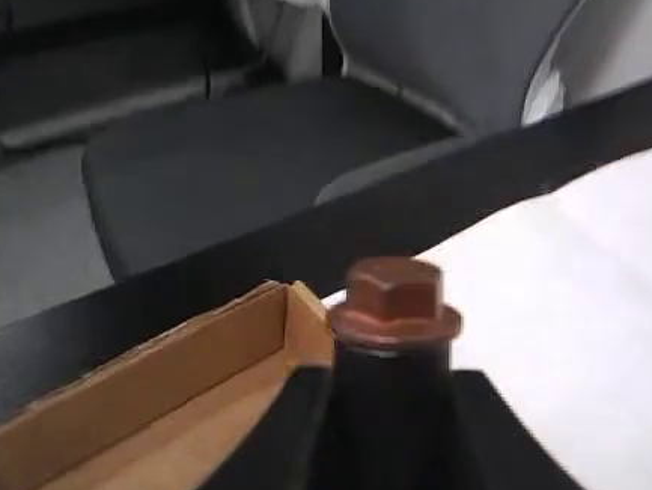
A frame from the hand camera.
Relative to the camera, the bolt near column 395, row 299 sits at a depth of 10.6 cm.
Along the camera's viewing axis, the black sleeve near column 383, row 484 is 10.7 cm out.
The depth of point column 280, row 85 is 110.2 cm.
